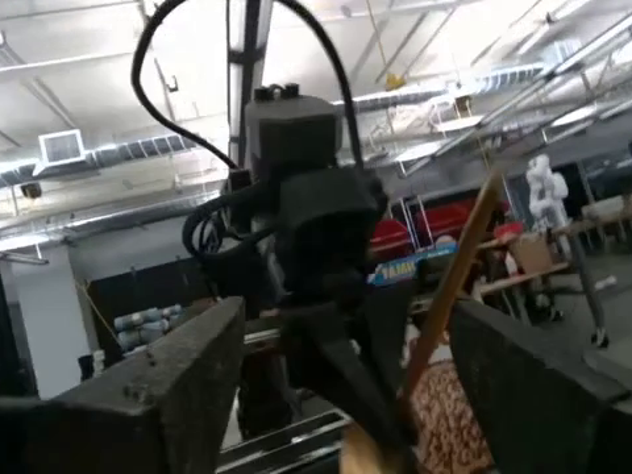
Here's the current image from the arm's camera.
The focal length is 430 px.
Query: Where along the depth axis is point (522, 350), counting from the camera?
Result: About 7.6 cm
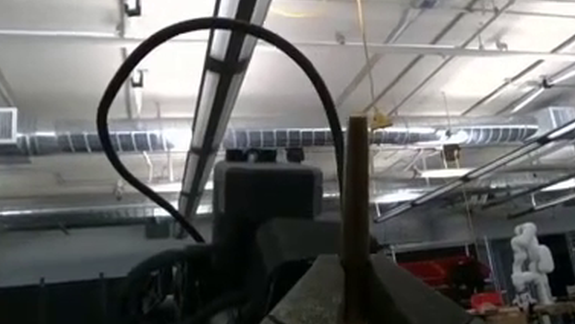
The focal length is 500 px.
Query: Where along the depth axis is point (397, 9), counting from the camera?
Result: About 316.8 cm
